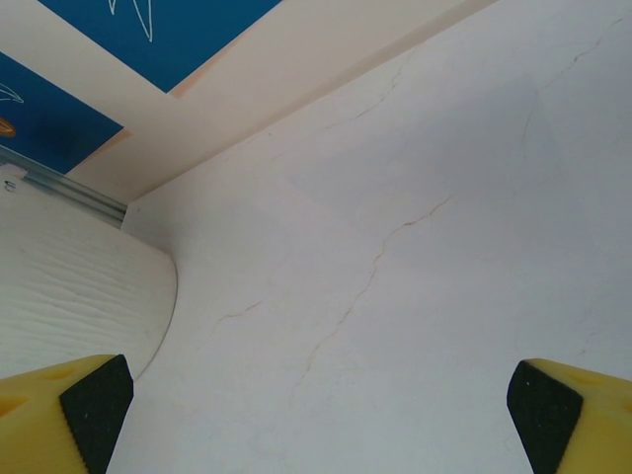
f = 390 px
(1) Report the depth value at point (118, 426). I need it in mm. Reply in plain English.
Solution: Looks like 91 mm.
(2) Report the depth value at point (495, 415). I need it in mm. Reply in plain English.
Solution: Looks like 249 mm.
(3) Report the depth value at point (582, 439). I need it in mm. Reply in plain English.
Solution: Looks like 70 mm.
(4) Report the depth value at point (179, 207). I need it in mm. Reply in plain English.
Solution: Looks like 669 mm.
(5) Report the depth value at point (554, 182). I need it in mm. Reply in plain English.
Solution: Looks like 283 mm.
(6) Report the depth value at point (256, 377). I need it in mm. Reply in plain English.
Solution: Looks like 396 mm.
(7) Point (337, 316) is how far from the camera in mm? Reply in plain English.
Solution: 361 mm, roughly.
